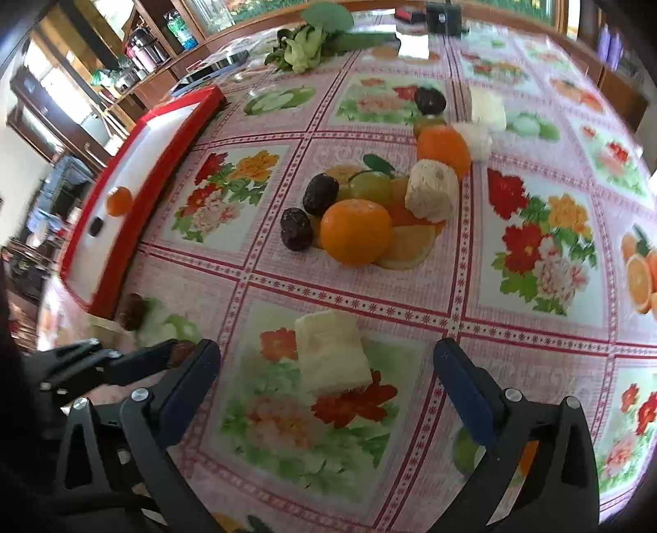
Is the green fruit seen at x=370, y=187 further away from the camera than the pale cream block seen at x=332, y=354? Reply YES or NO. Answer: YES.
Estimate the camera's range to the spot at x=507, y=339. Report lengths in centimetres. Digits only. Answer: 10.1
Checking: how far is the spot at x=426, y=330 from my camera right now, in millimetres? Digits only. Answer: 115
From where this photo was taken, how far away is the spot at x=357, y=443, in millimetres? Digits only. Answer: 102
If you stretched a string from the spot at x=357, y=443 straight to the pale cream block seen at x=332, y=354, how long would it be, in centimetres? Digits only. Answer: 5.2
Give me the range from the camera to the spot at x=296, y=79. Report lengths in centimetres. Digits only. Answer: 23.2
